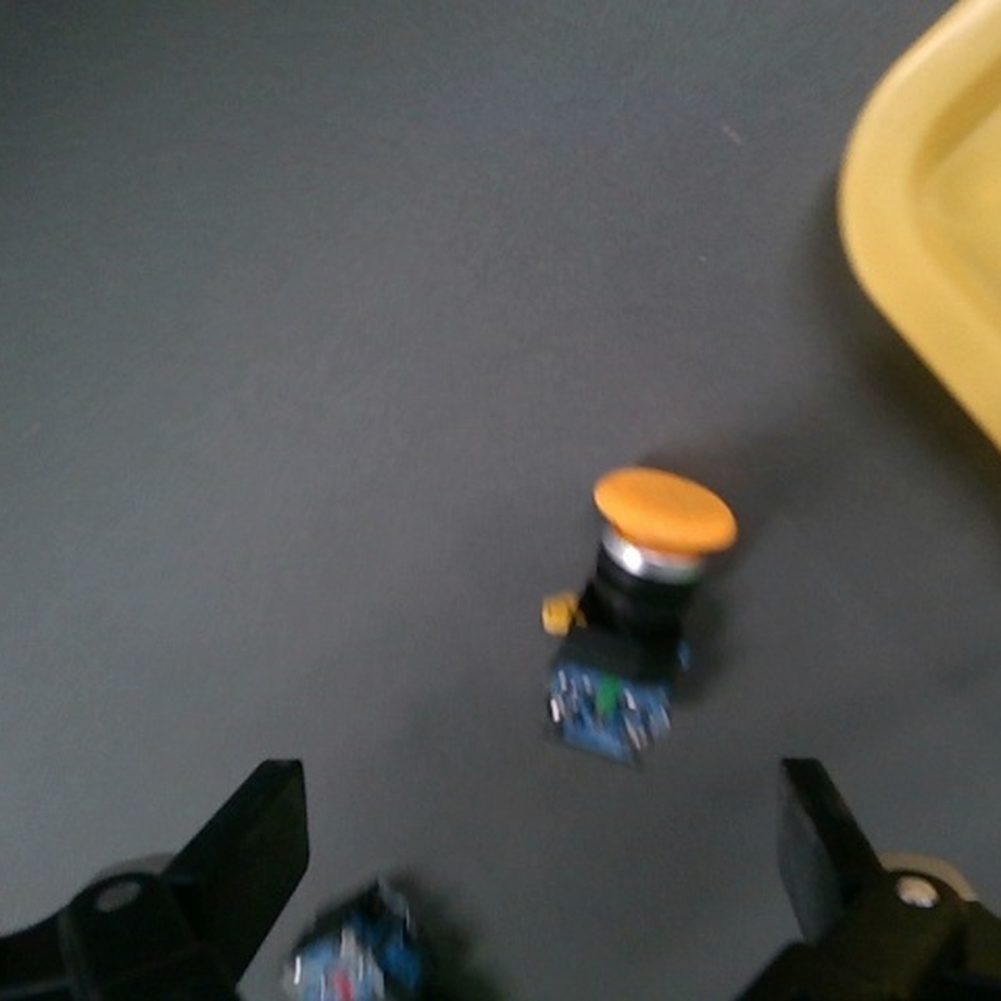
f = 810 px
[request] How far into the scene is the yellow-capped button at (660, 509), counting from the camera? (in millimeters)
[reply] The camera is 217 millimeters from the yellow-capped button at (660, 509).
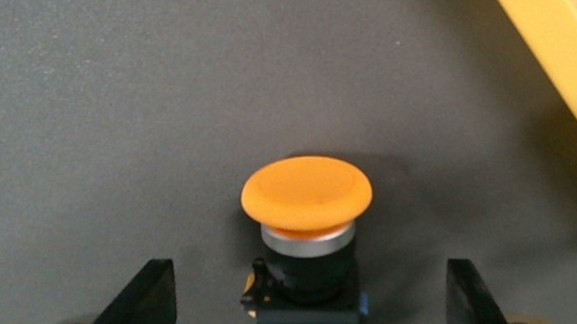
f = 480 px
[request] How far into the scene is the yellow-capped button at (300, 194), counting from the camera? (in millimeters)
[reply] The camera is 140 millimeters from the yellow-capped button at (300, 194).
